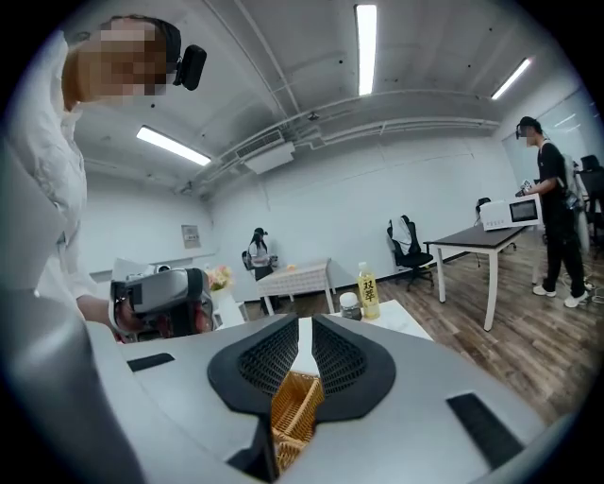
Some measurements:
[INFO] depth at the surface at (243, 197): 9.5 feet
[INFO] the surface at (310, 361) depth estimate: 1.1 feet
[INFO] the surface at (201, 192)/the surface at (406, 155) closer to camera: The surface at (406, 155)
[INFO] the surface at (200, 220) depth value: 9.3 feet
